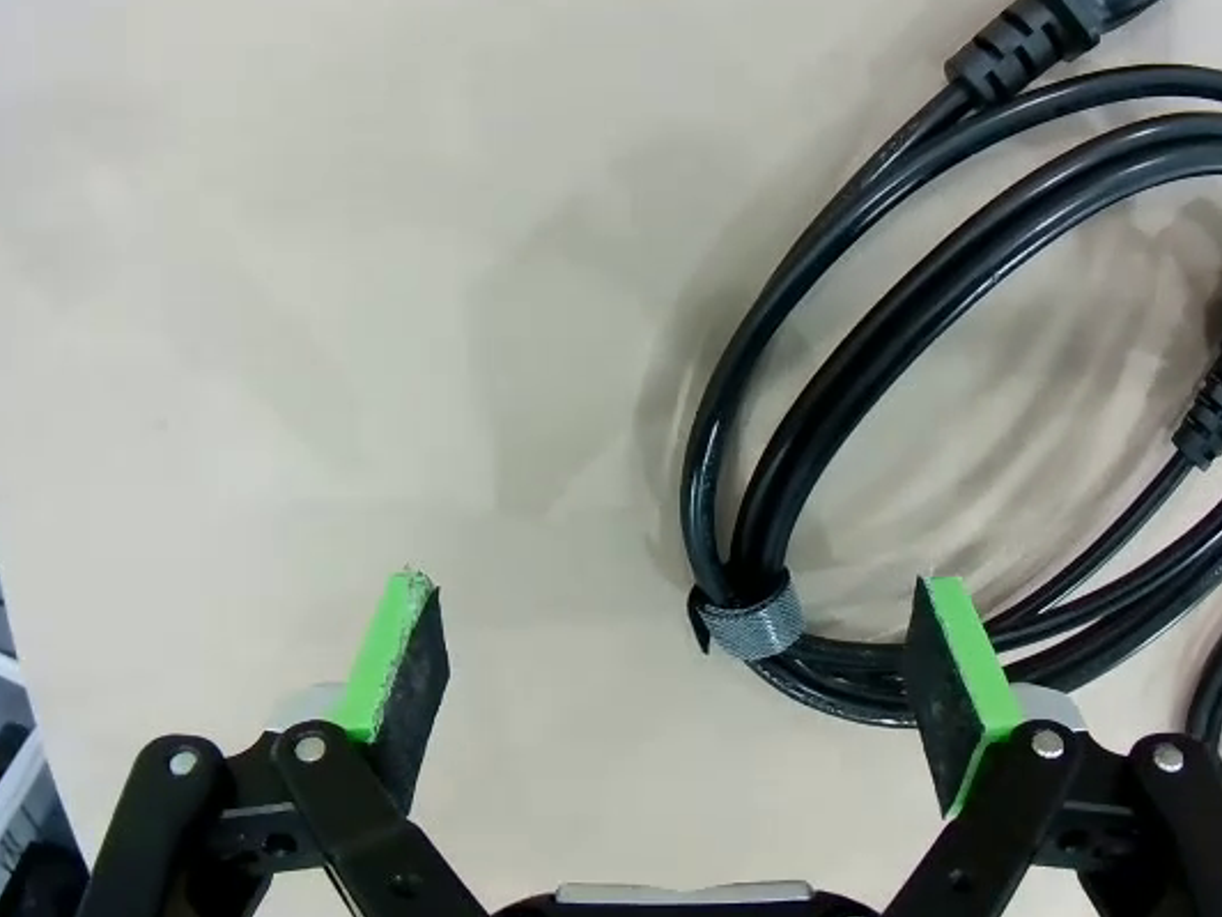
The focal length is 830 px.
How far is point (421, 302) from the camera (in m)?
0.147
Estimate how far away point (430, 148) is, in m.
0.136
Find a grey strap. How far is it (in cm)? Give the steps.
Position in the image: (756, 633)
Edge pixels: (712, 636), (803, 611)
Apparent size = √((803 - 712)² + (636 - 611)²) = 94 px
Actual size ≈ 1.9 cm
Distance from the camera = focal length × actual size / apparent size = 830 × 1.9 / 94 = 16.8 cm
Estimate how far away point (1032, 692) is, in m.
0.106
